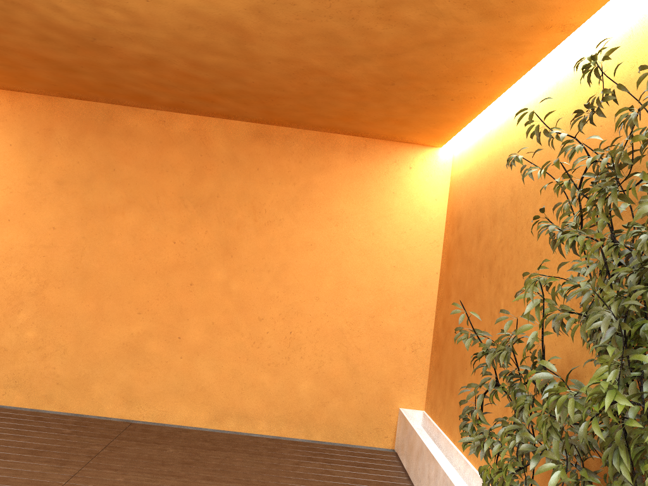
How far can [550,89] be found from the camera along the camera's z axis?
3412 mm

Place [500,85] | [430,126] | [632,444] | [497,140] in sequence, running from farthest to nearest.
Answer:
[430,126] > [497,140] > [500,85] > [632,444]

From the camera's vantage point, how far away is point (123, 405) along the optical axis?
5.36 metres

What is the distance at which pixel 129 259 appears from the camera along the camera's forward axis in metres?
5.43

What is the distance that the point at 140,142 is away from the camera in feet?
18.0

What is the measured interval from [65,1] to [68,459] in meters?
3.17

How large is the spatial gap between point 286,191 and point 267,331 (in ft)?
4.52

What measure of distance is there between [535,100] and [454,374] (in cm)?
227

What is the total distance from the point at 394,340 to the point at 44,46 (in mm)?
3887

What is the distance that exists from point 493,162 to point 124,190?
344cm

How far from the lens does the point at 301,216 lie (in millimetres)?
5520

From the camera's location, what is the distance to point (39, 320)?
17.6 ft

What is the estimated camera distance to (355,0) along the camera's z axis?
112 inches

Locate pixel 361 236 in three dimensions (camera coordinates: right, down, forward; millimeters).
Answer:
(371, -66, 5534)

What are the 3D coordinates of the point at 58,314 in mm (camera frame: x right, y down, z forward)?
(-2544, 682, 5378)

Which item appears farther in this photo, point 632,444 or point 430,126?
point 430,126

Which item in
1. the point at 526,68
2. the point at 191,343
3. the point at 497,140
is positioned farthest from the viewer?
the point at 191,343

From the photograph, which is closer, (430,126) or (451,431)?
(451,431)

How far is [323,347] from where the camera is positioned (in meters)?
5.47

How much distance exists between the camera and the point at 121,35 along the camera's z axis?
3.69m

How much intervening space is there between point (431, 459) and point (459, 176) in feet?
8.36

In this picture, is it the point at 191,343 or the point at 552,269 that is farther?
the point at 191,343

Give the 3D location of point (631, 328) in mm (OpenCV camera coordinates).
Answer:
(1006, 279, 1837)
